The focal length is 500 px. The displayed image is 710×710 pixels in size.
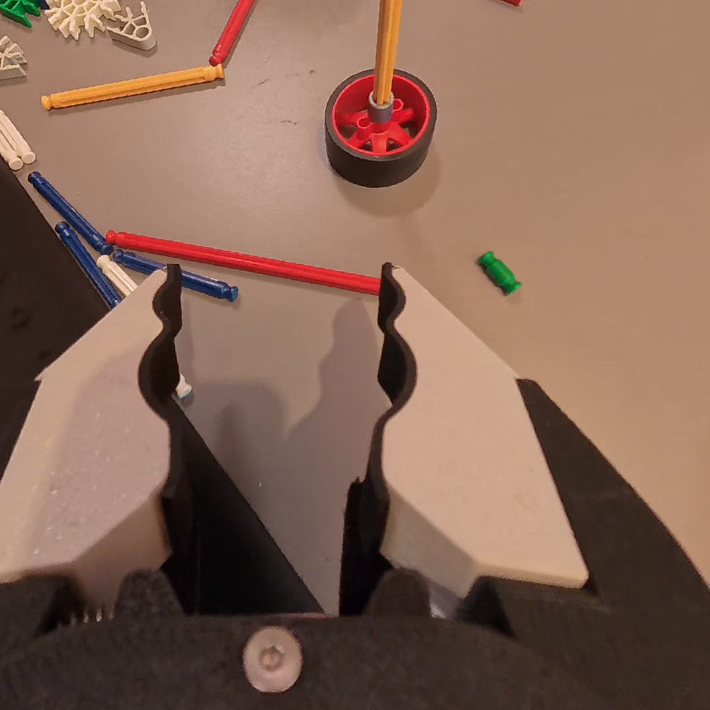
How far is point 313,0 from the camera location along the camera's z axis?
0.222m

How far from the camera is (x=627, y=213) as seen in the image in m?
0.204

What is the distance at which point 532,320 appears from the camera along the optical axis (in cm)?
19.5

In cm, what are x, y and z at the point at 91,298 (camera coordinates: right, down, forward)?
(-10.5, -2.3, 17.9)

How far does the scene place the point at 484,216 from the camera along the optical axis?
20.2 centimetres

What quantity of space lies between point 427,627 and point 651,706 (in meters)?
0.023

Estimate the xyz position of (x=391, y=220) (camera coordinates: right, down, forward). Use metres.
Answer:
(0.012, -0.056, 0.201)

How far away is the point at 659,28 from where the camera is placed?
22.1 centimetres

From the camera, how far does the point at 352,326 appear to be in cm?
19.2

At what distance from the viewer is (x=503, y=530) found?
0.237ft

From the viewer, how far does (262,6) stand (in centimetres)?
22.1

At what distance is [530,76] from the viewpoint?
0.215 meters

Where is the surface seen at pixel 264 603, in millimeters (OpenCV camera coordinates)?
(-30, 75, 157)
